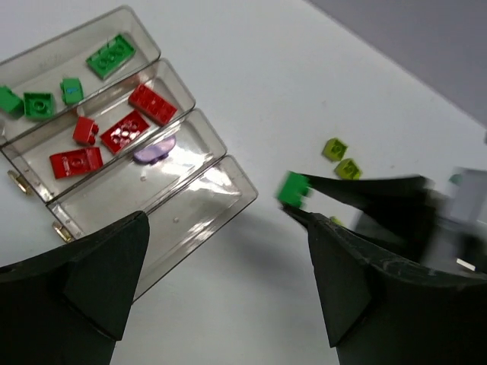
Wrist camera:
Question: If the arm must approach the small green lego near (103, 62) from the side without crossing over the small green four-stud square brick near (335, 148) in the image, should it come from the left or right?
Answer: left

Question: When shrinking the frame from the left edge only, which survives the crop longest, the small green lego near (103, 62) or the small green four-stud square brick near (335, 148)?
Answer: the small green four-stud square brick

